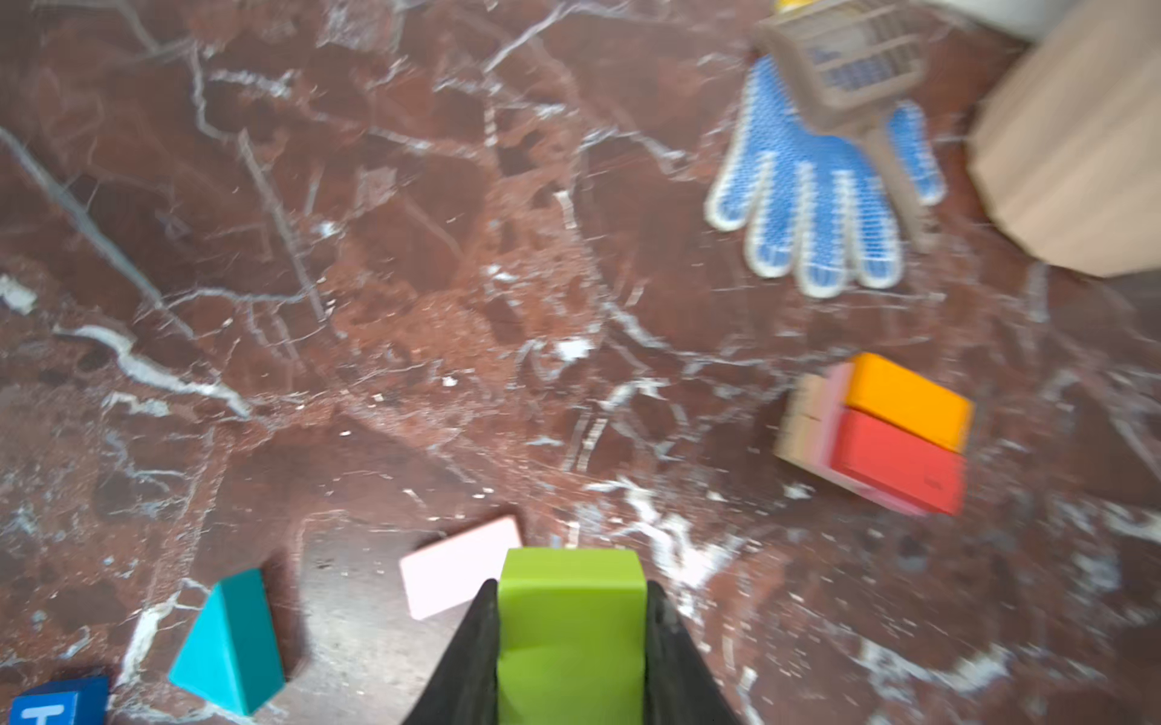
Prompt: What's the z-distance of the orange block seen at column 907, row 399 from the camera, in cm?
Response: Close to 21.6 centimetres.

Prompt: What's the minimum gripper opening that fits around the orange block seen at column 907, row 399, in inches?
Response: Probably around 1.2 inches.

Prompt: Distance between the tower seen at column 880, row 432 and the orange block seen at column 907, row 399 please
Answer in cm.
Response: Just about 2.5 centimetres.

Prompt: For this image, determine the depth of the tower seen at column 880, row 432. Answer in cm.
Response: About 21.1 centimetres from the camera.

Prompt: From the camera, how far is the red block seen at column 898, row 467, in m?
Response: About 0.208 metres from the camera.

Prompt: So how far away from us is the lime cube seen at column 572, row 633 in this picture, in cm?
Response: The depth is 8.1 centimetres.

